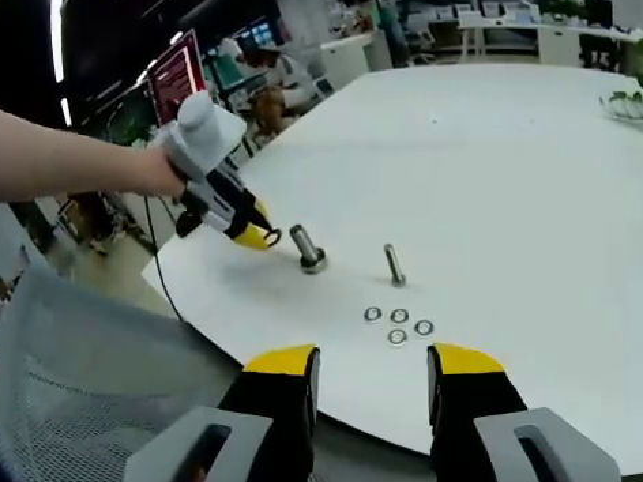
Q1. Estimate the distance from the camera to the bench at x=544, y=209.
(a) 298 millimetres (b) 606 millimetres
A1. (a) 298 millimetres

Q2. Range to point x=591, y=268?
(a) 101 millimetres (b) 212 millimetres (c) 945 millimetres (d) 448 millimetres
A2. (b) 212 millimetres

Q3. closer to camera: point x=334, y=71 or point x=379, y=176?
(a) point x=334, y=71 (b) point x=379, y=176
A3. (b) point x=379, y=176

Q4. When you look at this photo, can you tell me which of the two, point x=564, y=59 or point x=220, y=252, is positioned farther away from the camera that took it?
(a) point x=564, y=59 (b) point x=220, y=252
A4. (a) point x=564, y=59

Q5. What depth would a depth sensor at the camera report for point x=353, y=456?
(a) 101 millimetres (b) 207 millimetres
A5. (b) 207 millimetres

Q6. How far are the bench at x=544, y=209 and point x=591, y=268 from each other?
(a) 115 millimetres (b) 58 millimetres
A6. (a) 115 millimetres

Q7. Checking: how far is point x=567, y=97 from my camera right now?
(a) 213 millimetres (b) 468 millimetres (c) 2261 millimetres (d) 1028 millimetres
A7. (b) 468 millimetres

